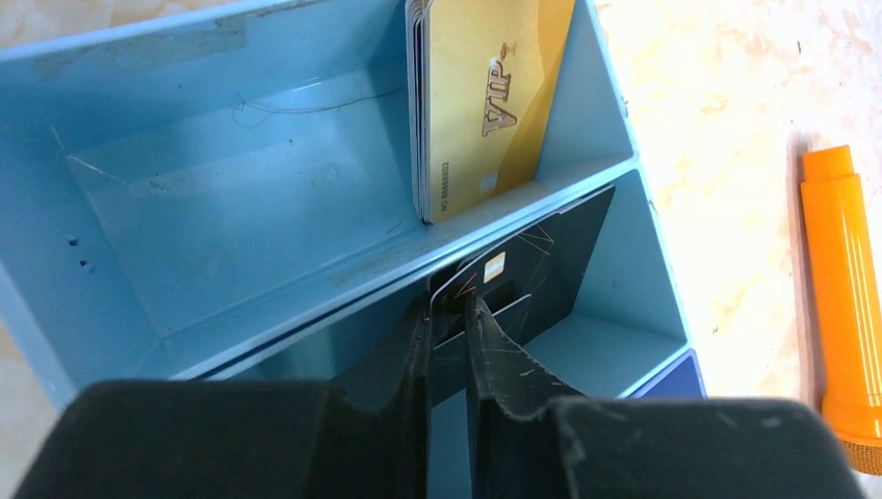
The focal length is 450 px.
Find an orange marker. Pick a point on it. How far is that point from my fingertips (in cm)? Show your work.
Where the fingertips would meet: at (448, 308), depth ≈ 14.9 cm
Orange marker: at (844, 274), depth ≈ 30.5 cm
Forward = object depth - fingertip depth = 30.5 - 14.9 = 15.6 cm
Right of the fingertips ≈ 27.2 cm
Down from the fingertips ≈ -0.2 cm
Distance = √(forward² + right² + down²) = √(15.6² + 27.2² + (-0.2)²) = 31.4 cm
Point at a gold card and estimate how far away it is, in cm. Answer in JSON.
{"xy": [497, 38], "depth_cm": 13.5}
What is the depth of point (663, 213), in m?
0.263
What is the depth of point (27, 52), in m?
0.092
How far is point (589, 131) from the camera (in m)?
0.160
